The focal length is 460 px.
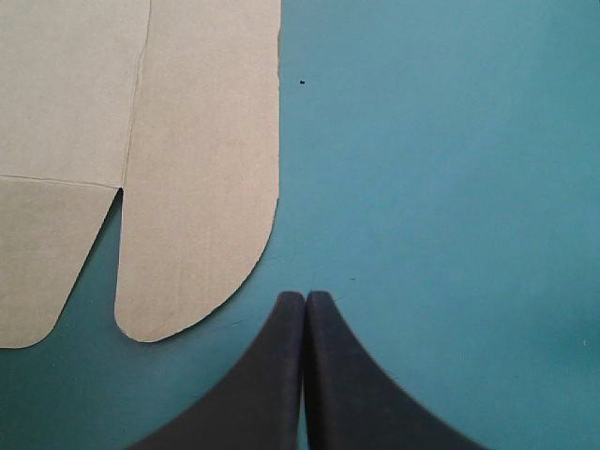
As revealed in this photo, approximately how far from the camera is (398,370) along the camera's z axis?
27.1 centimetres

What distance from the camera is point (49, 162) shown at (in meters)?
0.294

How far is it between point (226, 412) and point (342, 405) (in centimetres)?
1.7

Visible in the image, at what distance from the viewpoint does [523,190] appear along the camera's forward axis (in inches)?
12.81

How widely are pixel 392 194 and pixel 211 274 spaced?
131mm

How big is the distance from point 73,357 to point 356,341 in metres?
0.223

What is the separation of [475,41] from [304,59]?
140 mm

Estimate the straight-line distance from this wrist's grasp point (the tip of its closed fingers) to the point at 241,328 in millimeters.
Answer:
161

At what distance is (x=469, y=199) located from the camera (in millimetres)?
319

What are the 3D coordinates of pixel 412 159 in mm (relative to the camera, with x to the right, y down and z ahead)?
(80, -31, 327)

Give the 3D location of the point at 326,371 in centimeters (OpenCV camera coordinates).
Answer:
(0.5, 3.0, 8.2)

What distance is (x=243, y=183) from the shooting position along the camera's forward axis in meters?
0.305

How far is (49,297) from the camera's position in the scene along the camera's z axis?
0.267 m

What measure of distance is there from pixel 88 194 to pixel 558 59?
363mm

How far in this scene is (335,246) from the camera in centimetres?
29.8

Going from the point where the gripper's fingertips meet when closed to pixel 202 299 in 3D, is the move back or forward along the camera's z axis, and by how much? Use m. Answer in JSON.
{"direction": "forward", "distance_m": 0.152}

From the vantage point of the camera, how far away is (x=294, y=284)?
28.4cm

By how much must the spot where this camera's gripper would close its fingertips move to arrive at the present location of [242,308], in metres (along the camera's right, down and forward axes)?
(-0.035, 0.031, 0.155)

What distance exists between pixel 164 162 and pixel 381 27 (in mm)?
198

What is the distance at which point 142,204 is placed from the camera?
29.2 cm

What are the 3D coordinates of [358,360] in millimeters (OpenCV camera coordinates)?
(11, 29, 86)

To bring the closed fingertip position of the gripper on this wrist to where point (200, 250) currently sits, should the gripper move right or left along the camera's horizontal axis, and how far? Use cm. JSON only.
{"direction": "left", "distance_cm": 6.2}
